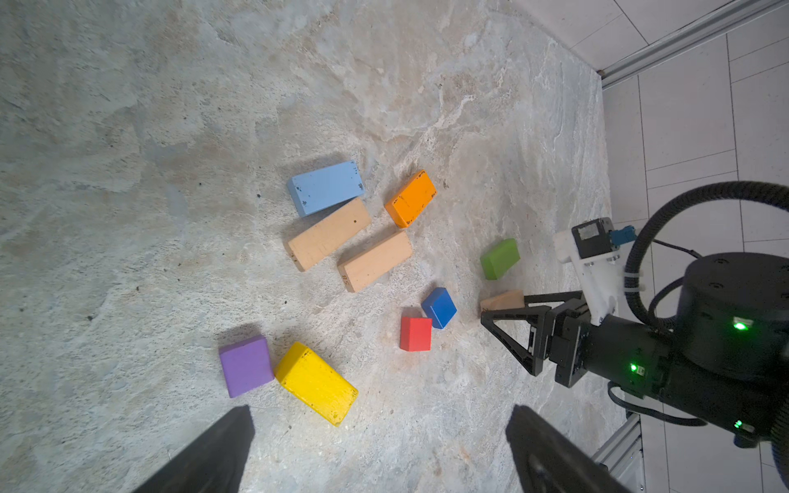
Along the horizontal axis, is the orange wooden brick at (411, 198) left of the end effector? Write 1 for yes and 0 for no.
0
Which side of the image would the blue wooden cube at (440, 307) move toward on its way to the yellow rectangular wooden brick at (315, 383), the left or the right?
Left
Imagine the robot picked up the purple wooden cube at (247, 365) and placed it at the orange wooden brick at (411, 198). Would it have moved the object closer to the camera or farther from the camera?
Farther
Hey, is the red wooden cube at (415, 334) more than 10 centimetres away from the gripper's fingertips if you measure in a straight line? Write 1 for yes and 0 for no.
1
